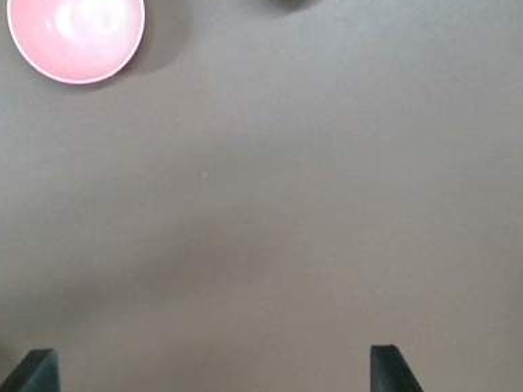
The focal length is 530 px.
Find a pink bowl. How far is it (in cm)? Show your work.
Pixel: (77, 7)
Edges: (7, 11), (144, 11)
Size in the image = 144 − 7 = 137 px
Actual size ≈ 13.4 cm
Distance = focal length × actual size ÷ size in the image = 530 × 13.4 ÷ 137 = 51.8 cm
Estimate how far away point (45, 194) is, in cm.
59.4
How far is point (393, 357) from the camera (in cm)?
13.7
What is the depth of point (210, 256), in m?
0.597
